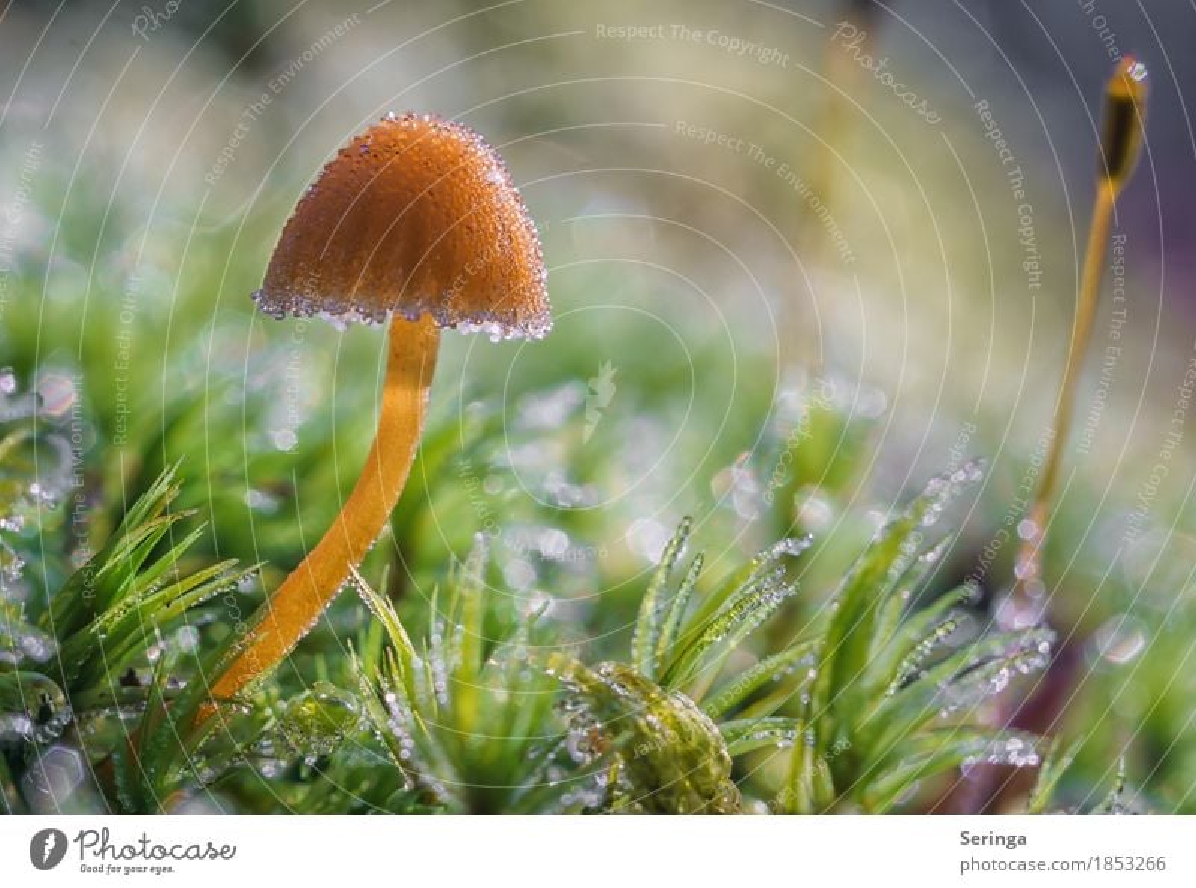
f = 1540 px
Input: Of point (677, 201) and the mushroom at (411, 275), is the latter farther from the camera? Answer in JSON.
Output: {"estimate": false}
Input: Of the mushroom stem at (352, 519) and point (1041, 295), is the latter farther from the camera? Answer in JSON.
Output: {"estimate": true}
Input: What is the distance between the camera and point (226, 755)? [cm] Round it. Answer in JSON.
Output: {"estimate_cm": 8}
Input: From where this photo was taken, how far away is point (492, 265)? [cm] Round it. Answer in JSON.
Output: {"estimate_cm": 7}
